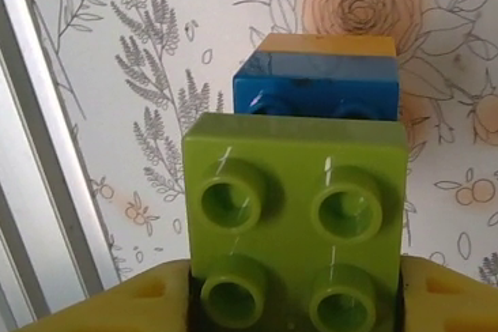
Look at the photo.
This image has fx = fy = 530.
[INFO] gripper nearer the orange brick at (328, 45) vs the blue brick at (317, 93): blue brick
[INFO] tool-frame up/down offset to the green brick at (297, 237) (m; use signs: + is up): +0.018
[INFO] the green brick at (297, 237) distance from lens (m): 0.079
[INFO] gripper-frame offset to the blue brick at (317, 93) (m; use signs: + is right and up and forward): +0.005, +0.029, +0.020
